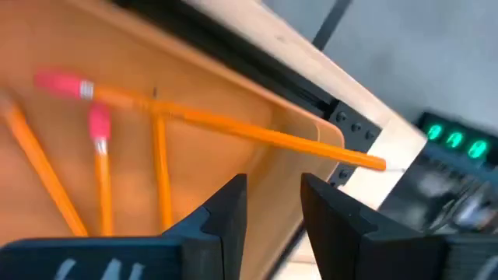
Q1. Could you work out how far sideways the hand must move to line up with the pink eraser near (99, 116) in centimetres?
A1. 9.8 centimeters to the left to line up with the pink eraser near (99, 116).

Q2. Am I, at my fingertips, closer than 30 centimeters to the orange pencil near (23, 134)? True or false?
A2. true

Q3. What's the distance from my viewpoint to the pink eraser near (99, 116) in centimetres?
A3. It's roughly 14.1 centimeters from the lens.

